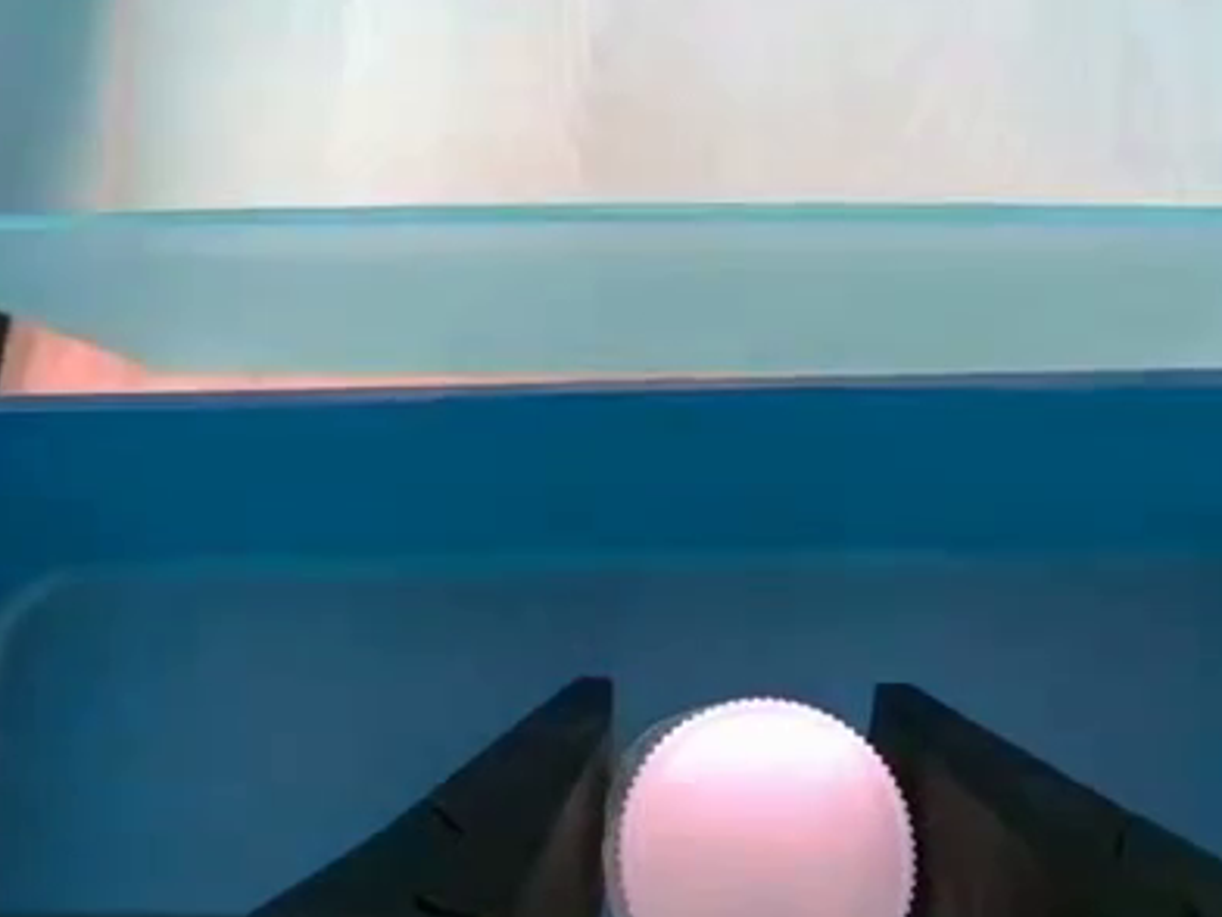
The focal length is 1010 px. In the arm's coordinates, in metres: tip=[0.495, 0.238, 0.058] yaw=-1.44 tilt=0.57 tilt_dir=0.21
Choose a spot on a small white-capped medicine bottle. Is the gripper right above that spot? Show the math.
Small white-capped medicine bottle: at (762, 859)
Going straight down, the gripper lands at: (747, 731)
Offset right in the picture ≈ 0.001 m
Offset up in the picture ≈ -0.011 m
Picture right, in the arm's axes = (cos(yaw), sin(yaw)) = (cos(-1.44), sin(-1.44)) = (0.130, -0.991)
Picture up, in the arm's axes = (-sin(yaw), cos(yaw)) = (0.991, 0.130)
Move = offset right · picture right + offset up · picture up = 0.001 · (0.130, -0.991) + (-0.011) · (0.991, 0.130) = (-0.011, -0.002) m
New position = tip + move = (0.495, 0.238) + (-0.011, -0.002) = (0.484, 0.236) m
Length of the move = √((-0.011)² + (-0.002)²) = 0.011 m
Lined up (within 0.02 m)? 0.011 < 0.02, so yes
